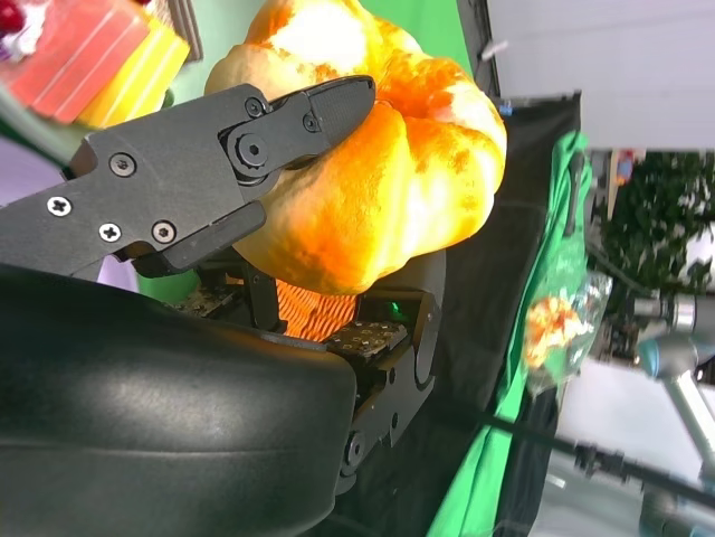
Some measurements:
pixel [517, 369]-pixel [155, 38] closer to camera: pixel [155, 38]
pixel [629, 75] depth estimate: 209cm
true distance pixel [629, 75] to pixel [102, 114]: 250cm
